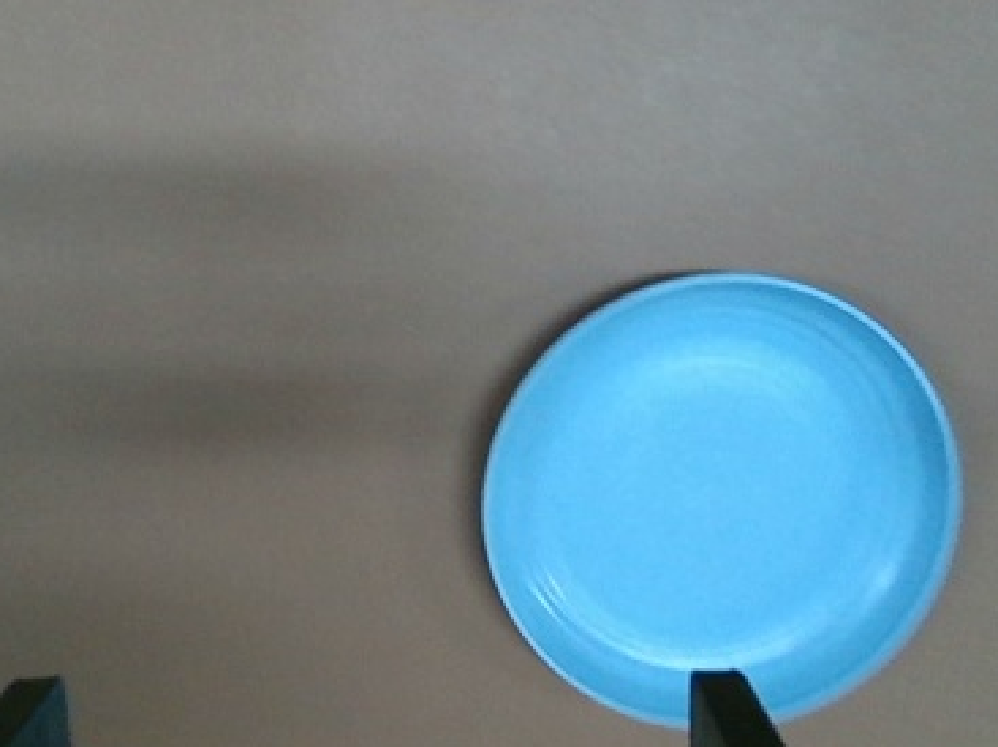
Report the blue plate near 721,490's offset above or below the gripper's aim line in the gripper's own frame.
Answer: You'd move 5.3 centimeters down.
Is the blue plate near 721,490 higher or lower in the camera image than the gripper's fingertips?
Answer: The blue plate near 721,490 is higher in the camera image.
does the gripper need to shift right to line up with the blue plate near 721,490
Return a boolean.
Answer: true
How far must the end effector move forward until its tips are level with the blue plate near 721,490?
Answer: That'd be 28.4 centimeters.
